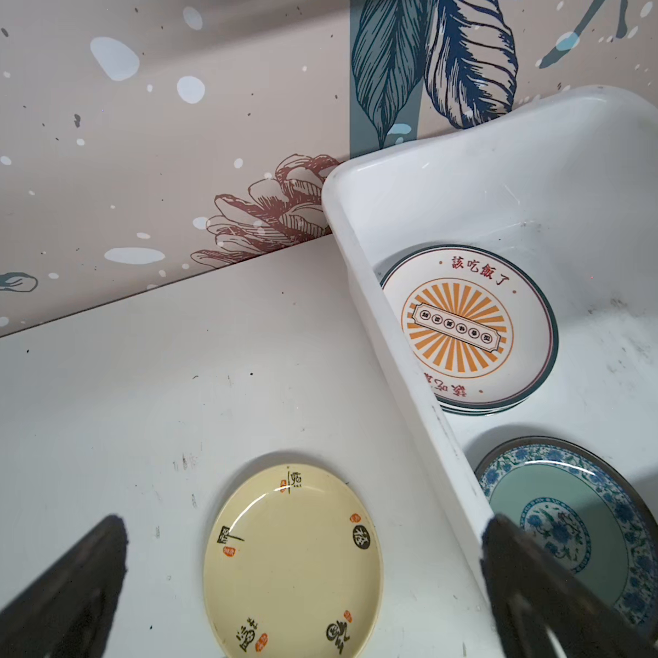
The distance separating the pale yellow plate at [294, 567] from the fingertips is 275 millimetres.
The distance separating the teal patterned plate at [546, 483] from the fingertips is 336 millimetres.
